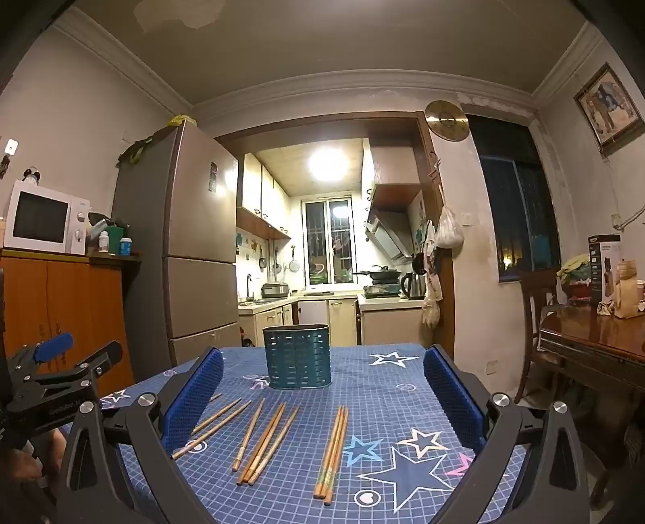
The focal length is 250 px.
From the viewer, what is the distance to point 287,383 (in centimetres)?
52.8

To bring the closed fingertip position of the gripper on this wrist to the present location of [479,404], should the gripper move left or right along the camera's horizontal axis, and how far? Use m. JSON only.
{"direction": "right", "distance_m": 0.056}

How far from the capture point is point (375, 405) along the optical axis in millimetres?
415

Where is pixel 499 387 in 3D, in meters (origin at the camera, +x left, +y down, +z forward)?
(-1.260, 0.797, 1.295)

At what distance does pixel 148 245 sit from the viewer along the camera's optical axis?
93.9 centimetres

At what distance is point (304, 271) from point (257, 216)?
59.38 inches

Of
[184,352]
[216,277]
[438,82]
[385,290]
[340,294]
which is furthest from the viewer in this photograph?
[340,294]

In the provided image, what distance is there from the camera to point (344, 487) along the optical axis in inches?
8.03

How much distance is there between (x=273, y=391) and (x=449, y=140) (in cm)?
180.6

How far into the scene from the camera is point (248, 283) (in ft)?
8.92

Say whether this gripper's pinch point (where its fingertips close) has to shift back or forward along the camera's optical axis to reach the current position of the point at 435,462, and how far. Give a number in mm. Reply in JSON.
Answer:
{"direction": "forward", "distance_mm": 90}

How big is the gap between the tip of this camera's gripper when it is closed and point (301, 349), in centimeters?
42.3

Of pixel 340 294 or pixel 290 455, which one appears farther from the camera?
pixel 340 294

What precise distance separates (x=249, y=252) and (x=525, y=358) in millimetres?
3140

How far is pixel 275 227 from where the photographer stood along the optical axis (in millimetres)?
2956

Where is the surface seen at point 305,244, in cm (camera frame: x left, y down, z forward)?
(24.3, -47.6, 384.8)

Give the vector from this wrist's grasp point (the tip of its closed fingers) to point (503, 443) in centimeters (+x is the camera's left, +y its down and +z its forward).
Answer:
(-5.2, 1.3, -8.4)

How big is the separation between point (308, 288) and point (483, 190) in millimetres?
2875

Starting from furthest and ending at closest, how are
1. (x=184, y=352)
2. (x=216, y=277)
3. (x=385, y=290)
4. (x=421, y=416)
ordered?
(x=385, y=290) > (x=216, y=277) > (x=184, y=352) > (x=421, y=416)

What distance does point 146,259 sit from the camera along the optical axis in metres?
0.94

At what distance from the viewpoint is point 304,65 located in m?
1.39

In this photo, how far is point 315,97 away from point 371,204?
109.2 cm

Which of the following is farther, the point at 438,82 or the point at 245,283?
the point at 245,283

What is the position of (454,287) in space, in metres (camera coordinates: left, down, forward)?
(-0.813, 0.079, 1.368)

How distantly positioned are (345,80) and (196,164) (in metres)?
1.32

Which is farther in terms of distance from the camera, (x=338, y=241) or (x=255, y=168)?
(x=338, y=241)

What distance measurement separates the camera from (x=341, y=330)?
3150mm
